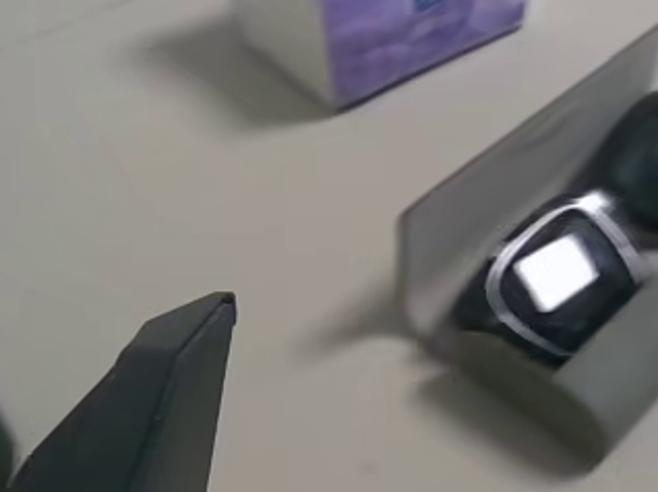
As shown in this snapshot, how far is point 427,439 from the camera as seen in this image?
0.262 meters

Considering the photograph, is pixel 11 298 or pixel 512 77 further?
pixel 512 77

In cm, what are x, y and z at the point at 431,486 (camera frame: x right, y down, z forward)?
(3.2, 7.5, 24.9)

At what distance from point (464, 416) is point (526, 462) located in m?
0.026

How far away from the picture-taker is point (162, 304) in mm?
321

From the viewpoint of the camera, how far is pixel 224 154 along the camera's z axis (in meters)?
0.387

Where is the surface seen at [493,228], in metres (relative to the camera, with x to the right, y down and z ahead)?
(0.063, -0.007, 0.307)

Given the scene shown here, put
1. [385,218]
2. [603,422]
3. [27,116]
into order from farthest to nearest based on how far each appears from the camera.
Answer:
[27,116]
[385,218]
[603,422]

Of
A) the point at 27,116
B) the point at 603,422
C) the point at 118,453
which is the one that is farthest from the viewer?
the point at 27,116

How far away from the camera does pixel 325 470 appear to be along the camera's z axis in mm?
258

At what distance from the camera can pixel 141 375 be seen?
0.101m

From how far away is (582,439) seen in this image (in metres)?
0.244

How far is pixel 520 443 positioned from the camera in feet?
0.840

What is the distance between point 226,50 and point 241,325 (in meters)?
0.201

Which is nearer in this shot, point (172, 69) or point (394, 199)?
point (394, 199)

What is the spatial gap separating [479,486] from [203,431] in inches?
6.13

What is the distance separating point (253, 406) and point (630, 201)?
0.517 feet

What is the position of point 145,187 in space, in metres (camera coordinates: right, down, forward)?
(-0.082, -0.026, 0.376)

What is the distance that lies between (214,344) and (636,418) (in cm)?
17.5

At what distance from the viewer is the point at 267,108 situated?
0.410 metres

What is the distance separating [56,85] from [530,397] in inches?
12.37

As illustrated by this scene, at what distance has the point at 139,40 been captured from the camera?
47.3 cm
